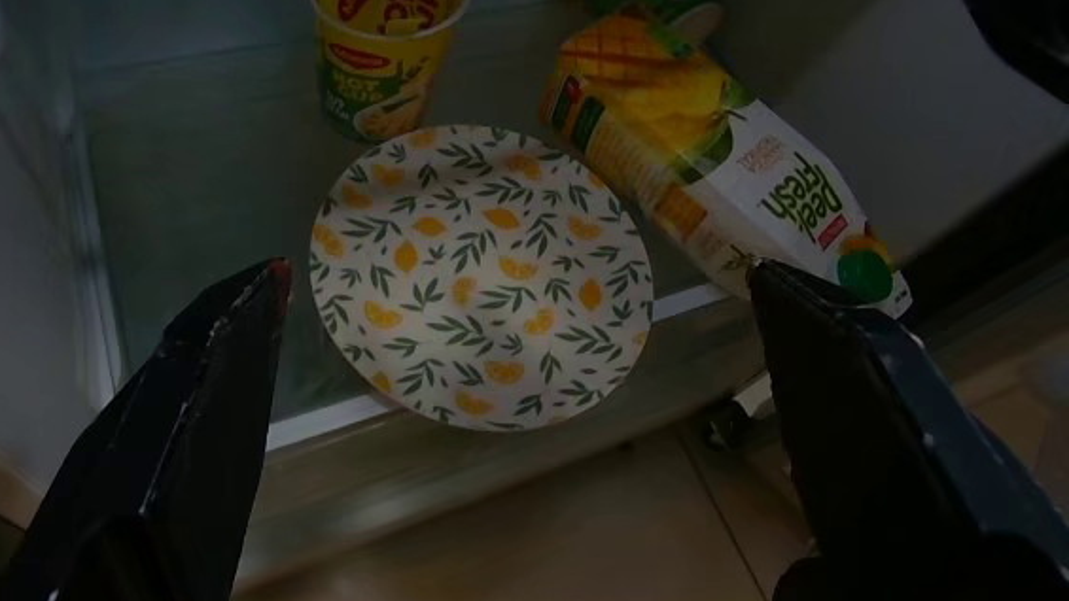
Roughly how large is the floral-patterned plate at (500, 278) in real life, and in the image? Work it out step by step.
Real size ≈ 14.8 cm
Endpoints: (311, 278), (649, 278)
Size in pixels = 649 - 311 = 338 px
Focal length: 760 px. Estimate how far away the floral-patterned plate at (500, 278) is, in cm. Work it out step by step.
Depth = focal length · real size / size in pixels = 760 · 14.8 / 338 = 33.3 cm
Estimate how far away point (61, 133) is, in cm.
32.5
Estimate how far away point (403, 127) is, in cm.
35.3
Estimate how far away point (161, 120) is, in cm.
36.3
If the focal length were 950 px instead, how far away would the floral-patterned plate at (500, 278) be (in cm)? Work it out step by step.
Depth = focal length · real size / size in pixels = 950 · 14.8 / 338 = 41.6 cm
